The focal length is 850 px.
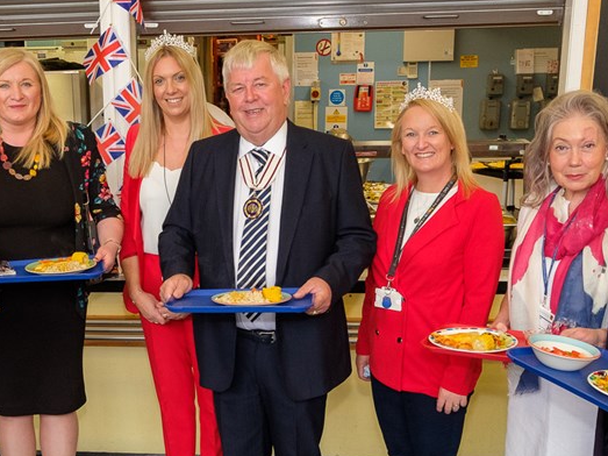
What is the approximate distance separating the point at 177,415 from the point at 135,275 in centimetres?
60

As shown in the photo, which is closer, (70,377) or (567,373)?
(567,373)

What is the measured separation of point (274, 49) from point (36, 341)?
4.36 ft

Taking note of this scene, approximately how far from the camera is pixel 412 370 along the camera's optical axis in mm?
2713

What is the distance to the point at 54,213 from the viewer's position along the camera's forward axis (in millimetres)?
2962

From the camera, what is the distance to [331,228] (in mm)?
2760

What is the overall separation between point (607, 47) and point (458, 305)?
60.5 inches

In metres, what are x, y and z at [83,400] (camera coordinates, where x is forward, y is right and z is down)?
(3.09, -0.84, 0.65)

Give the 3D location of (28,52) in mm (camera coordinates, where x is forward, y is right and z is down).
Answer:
(2925, -956, -604)

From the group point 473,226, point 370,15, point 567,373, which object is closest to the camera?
point 567,373

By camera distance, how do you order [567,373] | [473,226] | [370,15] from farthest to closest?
[370,15], [473,226], [567,373]

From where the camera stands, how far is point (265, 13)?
12.1 ft

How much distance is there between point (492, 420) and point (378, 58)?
464cm

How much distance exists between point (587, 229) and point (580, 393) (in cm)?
61

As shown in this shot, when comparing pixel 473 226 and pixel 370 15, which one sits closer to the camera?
pixel 473 226

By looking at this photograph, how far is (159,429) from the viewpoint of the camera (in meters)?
4.02

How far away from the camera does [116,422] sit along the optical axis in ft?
13.2

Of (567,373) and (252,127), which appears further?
(252,127)

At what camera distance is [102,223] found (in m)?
3.06

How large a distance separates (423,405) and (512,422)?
293 mm

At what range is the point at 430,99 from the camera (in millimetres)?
2686

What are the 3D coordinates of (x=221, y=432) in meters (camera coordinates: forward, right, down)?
(2.84, -0.28, 0.70)

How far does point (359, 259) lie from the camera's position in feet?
8.84
